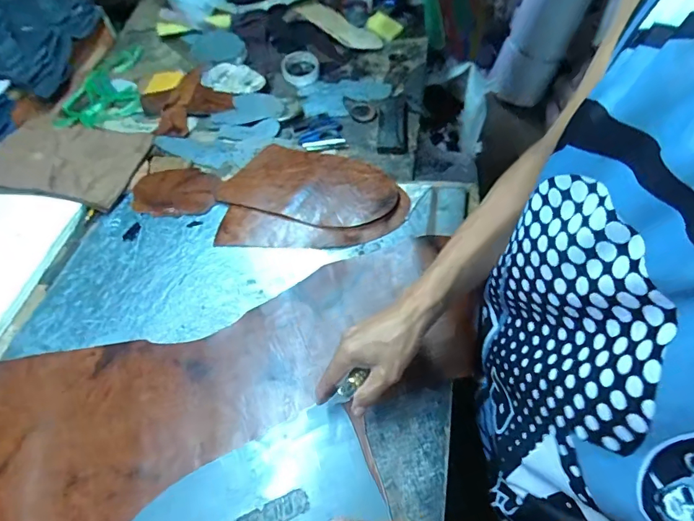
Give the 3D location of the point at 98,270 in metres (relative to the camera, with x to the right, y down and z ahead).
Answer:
(-0.397, 0.016, 0.693)

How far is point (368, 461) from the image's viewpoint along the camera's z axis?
46.4 cm

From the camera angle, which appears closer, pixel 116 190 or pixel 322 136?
pixel 116 190

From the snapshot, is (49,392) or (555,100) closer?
(49,392)

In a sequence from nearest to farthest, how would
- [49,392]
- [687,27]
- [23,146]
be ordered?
[687,27] → [49,392] → [23,146]

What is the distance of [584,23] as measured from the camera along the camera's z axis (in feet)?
6.018

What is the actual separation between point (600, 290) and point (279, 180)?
1.917ft

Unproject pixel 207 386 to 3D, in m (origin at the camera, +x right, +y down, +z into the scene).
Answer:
(-0.177, 0.161, 0.550)

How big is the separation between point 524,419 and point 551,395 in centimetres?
5.8

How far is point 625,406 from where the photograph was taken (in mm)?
235

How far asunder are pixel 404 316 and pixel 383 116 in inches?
21.71

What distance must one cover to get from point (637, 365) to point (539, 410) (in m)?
0.113

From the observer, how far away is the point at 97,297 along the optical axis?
0.660 meters

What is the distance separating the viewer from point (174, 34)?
3.763 ft

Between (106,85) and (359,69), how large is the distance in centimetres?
60.9

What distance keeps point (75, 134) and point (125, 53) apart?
1.185ft

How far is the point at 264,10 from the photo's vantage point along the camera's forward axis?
109.4cm

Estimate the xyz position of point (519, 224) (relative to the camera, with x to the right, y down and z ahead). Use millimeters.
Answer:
(140, -29, 337)

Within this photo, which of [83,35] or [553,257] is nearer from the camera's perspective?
[553,257]

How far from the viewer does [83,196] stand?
2.534 ft

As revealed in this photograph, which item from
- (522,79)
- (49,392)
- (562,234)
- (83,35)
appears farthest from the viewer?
(522,79)

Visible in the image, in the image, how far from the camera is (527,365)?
0.343 meters

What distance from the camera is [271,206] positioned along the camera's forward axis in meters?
0.707
